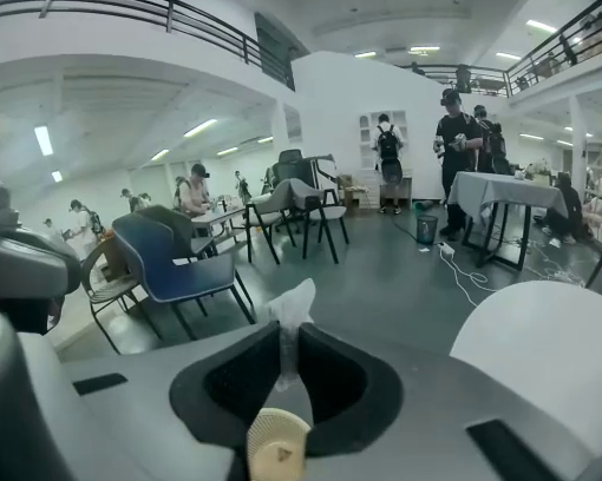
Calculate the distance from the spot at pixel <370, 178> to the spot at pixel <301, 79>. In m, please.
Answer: 2.970 m.
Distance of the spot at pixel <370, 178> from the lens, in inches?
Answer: 134.0 in.
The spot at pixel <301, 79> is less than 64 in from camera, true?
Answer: Nope.
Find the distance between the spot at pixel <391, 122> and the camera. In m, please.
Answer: 3.059 m.
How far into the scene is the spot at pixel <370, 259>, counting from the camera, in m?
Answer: 1.716 m.
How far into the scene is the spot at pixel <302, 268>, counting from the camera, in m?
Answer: 1.721 m.
